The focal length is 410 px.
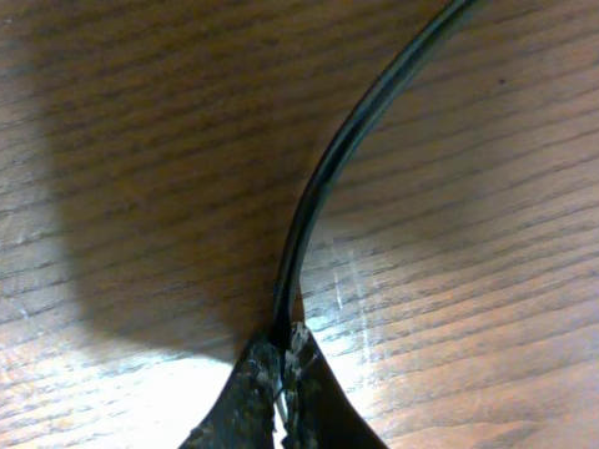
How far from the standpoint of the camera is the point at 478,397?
0.115 metres

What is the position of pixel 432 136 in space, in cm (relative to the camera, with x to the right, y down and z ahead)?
(2.8, -1.8, 8.7)

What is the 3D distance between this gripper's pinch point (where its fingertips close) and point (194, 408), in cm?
2.3

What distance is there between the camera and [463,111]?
0.086 meters

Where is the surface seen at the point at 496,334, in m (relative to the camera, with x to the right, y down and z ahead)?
(0.051, 0.029, 0.109)

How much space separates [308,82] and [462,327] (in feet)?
0.236

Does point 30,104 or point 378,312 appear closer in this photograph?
point 30,104

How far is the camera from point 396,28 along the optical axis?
0.078 meters

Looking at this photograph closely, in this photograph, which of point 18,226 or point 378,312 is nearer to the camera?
point 18,226

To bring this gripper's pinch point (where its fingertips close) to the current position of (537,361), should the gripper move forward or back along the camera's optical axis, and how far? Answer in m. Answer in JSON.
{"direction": "forward", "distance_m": 0.020}

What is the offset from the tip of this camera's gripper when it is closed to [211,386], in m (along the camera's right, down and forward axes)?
(-0.014, 0.005, 0.003)

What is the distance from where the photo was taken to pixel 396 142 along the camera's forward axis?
0.280ft

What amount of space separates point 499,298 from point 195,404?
80mm

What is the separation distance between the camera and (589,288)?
0.358 feet

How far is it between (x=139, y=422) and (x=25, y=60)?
3.32 inches

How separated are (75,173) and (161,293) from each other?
0.101 feet

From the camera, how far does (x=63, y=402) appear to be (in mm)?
92

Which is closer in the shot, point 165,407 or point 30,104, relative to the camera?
point 30,104

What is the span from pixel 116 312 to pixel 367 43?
76 millimetres

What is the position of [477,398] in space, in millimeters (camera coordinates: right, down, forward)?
(49, 48, 116)

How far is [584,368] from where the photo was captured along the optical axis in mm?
119

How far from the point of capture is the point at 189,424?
0.101 m

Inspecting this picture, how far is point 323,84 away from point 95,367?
0.080 meters

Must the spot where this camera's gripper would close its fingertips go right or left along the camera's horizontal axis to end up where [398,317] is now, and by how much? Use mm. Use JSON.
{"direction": "right", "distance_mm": 31}

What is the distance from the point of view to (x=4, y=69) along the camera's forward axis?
6.7 cm
